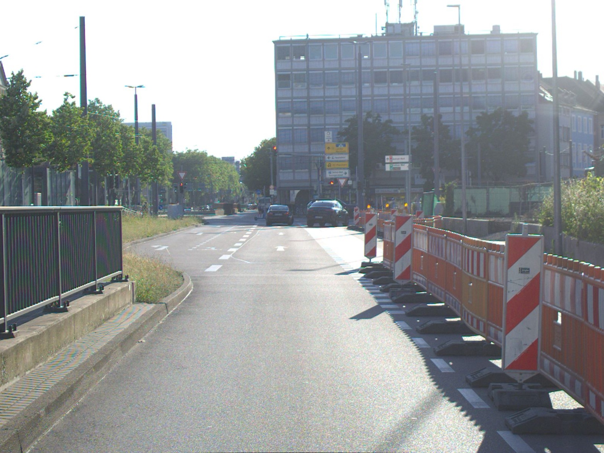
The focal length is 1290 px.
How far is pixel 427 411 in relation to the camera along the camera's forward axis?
968cm

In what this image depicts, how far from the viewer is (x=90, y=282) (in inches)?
555

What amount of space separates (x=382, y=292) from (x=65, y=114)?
3294 cm

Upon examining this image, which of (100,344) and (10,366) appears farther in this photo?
(100,344)

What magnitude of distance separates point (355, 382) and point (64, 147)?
4197 cm

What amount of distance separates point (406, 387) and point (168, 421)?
2392 millimetres

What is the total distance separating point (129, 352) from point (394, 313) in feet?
19.8

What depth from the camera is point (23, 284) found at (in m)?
10.6

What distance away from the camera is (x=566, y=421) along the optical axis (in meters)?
8.74

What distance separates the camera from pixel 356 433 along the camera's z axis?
28.4 ft

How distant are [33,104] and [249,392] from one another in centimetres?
3298

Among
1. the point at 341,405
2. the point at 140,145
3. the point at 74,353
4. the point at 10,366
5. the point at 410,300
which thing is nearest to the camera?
the point at 10,366

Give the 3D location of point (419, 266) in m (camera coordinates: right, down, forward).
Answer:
(1.86, 0.63, 20.55)

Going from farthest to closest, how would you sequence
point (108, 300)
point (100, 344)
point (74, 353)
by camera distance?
point (108, 300)
point (100, 344)
point (74, 353)

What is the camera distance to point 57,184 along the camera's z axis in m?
53.7

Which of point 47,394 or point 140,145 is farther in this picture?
point 140,145

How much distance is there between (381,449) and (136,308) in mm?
8517

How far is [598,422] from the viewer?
9.34 m

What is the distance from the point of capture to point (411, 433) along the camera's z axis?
8721mm

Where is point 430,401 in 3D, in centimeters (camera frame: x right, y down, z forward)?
(99, 135, 1001)

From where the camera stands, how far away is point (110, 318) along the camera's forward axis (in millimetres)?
14172

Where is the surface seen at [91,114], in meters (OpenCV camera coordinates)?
(-8.50, -4.49, 51.99)
